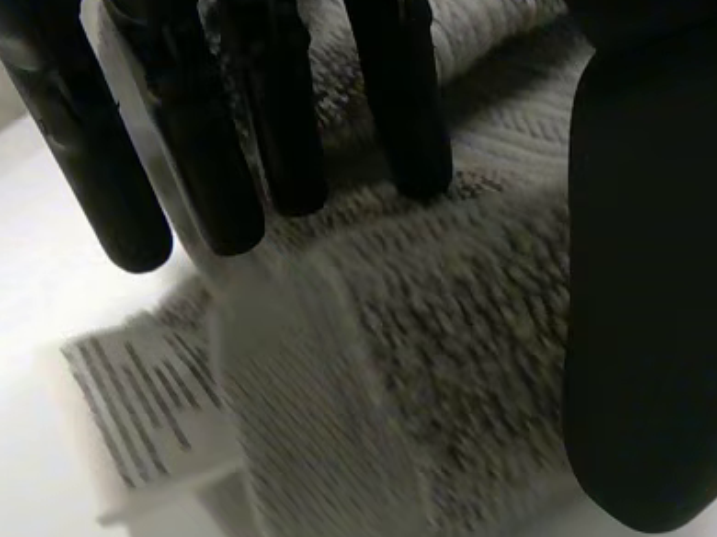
point <6, 399>–point <19, 455> distance (centimeters): 3.3
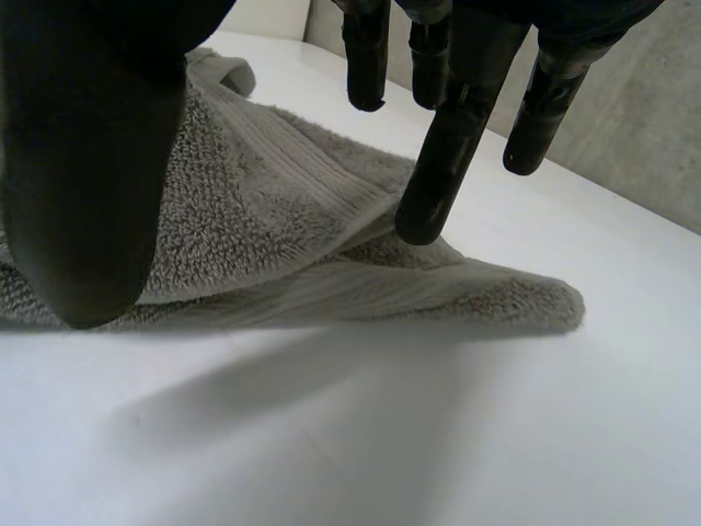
point <422, 315>–point <218, 328> distance (centimeters): 9.9
